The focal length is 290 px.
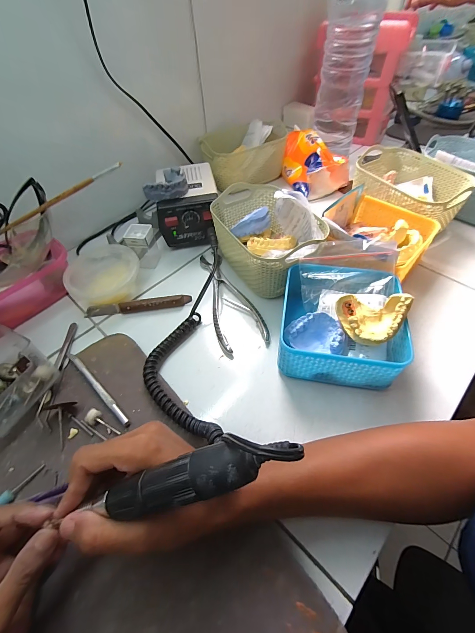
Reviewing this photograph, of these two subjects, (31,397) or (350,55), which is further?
(350,55)

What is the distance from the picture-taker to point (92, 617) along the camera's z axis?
223 millimetres

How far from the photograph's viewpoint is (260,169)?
57.6 centimetres

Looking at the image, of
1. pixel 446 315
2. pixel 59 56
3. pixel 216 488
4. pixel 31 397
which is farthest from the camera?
pixel 59 56

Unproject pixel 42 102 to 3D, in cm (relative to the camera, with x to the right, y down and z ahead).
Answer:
(-30.0, -32.8, 44.1)

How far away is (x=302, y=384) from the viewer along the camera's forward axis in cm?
33.3

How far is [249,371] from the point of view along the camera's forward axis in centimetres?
34.9

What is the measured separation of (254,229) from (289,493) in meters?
0.343

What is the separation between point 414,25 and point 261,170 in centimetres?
43.6

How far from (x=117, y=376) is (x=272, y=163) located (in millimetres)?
501

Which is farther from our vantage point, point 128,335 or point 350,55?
point 350,55

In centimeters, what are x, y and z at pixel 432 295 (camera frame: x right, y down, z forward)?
(27.1, -2.9, 39.8)

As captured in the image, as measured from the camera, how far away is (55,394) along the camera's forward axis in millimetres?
339

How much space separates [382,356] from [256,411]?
153 millimetres

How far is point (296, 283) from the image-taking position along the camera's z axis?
36.5cm

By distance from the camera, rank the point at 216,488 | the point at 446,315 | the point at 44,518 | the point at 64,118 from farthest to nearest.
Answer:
the point at 64,118 > the point at 446,315 > the point at 44,518 > the point at 216,488

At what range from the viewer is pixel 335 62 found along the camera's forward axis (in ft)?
1.621

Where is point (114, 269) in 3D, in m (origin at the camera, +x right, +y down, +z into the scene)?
(-0.180, -0.069, 0.423)

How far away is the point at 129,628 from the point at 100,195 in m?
0.607

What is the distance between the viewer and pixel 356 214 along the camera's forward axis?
47.3 centimetres

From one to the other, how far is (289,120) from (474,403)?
79.7cm

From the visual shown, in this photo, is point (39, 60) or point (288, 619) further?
point (39, 60)

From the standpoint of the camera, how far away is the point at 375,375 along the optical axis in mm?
298
